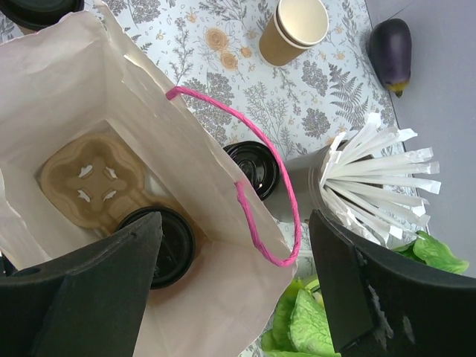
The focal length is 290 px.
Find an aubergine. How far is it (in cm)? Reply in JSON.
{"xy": [389, 44], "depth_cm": 56.1}
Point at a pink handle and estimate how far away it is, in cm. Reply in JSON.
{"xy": [174, 92], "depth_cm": 18.6}
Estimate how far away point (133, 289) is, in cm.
11.0
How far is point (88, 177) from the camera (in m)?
0.380
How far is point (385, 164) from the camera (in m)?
0.370
